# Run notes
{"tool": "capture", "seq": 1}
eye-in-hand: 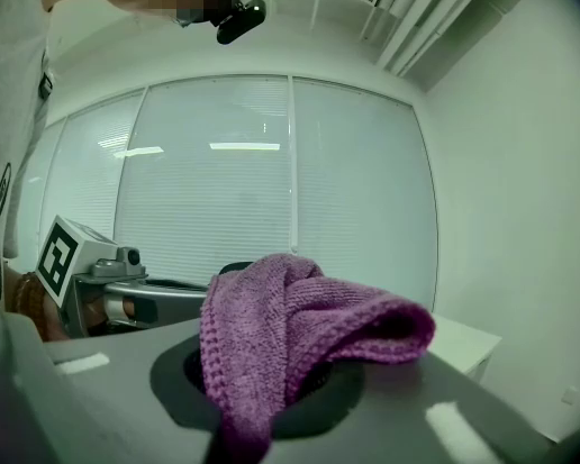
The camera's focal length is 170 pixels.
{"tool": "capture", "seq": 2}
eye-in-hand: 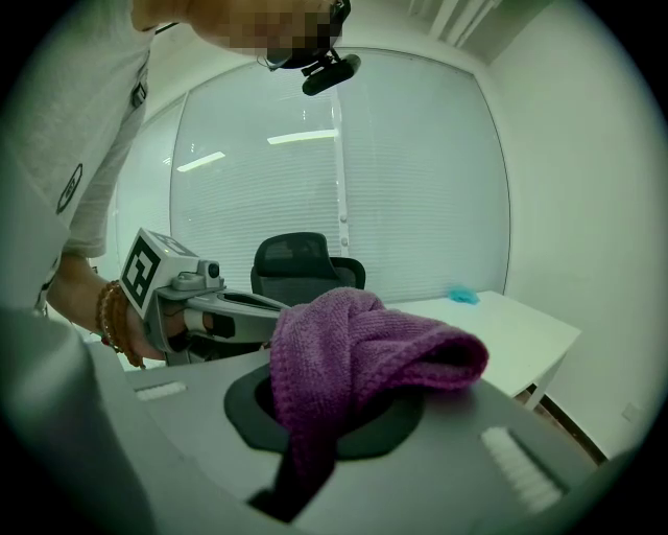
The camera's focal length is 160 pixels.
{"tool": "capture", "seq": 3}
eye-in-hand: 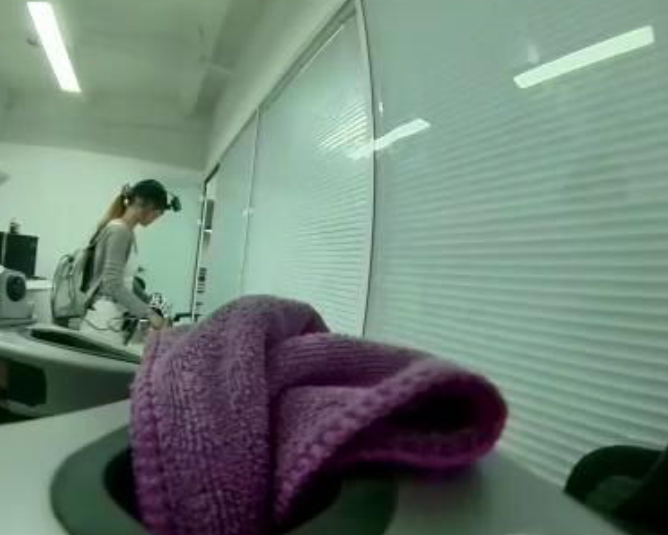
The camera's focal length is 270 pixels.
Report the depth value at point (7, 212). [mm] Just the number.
2054

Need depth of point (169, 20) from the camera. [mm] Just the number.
1853

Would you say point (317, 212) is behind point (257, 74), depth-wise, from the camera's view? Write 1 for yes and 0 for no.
0

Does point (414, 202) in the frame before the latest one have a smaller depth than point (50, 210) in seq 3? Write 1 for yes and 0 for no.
1

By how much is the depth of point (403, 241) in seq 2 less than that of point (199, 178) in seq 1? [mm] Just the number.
117

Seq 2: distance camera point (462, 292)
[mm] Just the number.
692

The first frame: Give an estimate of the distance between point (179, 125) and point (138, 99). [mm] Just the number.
617

